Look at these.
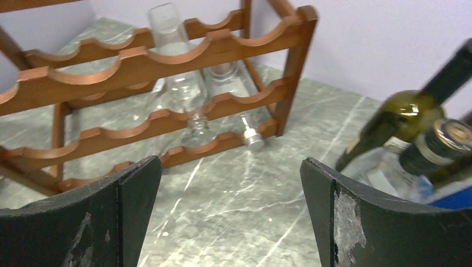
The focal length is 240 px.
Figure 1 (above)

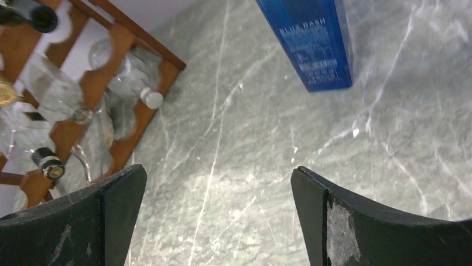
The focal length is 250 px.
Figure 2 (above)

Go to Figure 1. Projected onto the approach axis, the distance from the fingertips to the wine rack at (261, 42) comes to 19.3 cm.
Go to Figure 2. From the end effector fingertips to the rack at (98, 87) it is 35.2 cm.
